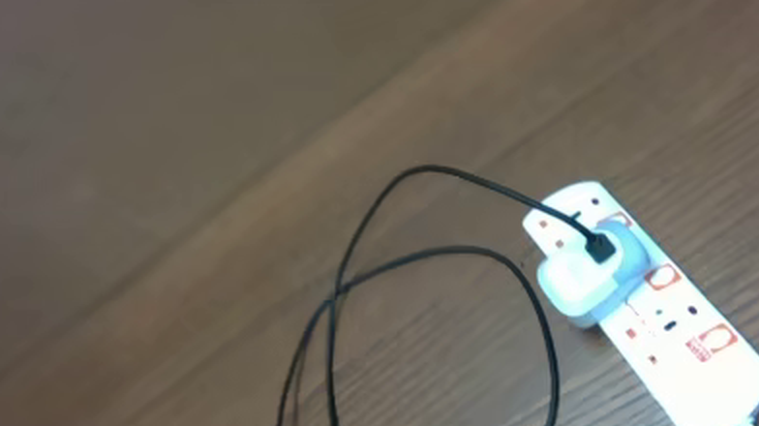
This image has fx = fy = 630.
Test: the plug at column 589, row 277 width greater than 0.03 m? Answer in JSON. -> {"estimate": true}
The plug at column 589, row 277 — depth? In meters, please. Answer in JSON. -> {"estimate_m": 0.400}
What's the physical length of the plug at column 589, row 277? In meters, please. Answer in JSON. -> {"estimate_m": 0.066}
